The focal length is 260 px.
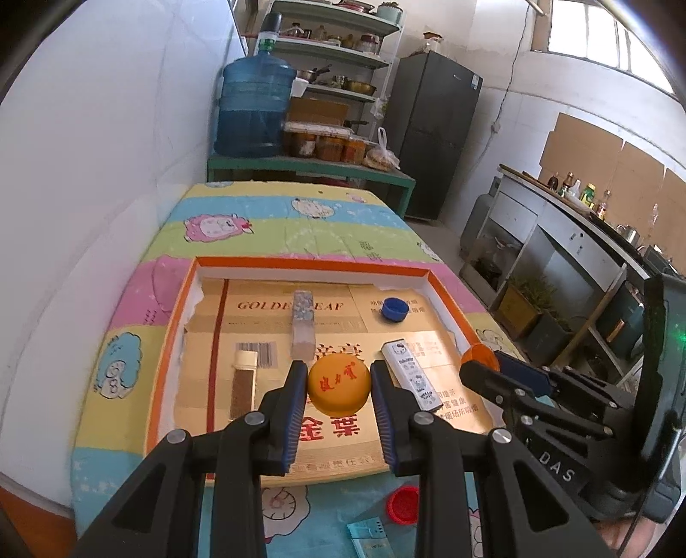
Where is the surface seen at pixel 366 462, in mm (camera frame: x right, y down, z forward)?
(20, 120, 167)

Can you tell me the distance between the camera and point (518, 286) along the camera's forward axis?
3.741 feet

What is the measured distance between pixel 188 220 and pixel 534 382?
20.21 inches

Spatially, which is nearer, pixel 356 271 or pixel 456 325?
pixel 456 325

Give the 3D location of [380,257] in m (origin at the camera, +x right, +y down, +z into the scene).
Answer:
(0.063, -0.066, 0.408)

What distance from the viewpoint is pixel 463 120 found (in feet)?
5.189

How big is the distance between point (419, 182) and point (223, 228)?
75.84 inches

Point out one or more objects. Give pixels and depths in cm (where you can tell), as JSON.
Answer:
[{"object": "red cap", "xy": [402, 504], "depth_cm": 14.0}, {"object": "clear glitter tube", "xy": [302, 322]}, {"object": "blue cap", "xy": [395, 308], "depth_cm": 29.5}, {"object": "teal packet", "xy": [368, 536]}, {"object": "white box", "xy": [411, 376], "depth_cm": 22.2}, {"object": "orange-rimmed tray", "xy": [314, 266], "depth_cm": 30.4}]

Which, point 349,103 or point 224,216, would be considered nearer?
point 224,216

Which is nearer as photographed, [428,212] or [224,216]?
[224,216]

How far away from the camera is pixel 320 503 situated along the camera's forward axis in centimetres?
13.6

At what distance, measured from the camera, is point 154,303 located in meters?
0.236

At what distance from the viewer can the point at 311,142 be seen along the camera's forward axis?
33.90 inches

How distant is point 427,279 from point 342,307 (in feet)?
0.434

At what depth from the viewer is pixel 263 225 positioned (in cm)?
41.9

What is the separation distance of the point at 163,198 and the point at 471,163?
230.7 centimetres

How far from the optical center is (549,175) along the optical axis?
1198 millimetres

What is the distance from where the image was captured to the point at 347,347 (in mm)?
248
